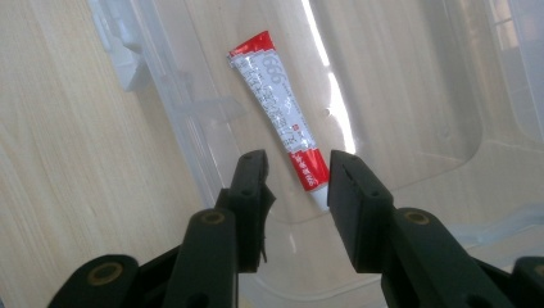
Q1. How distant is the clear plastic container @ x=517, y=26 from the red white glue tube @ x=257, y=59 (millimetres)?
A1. 190

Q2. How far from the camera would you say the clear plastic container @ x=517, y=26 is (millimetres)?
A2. 200

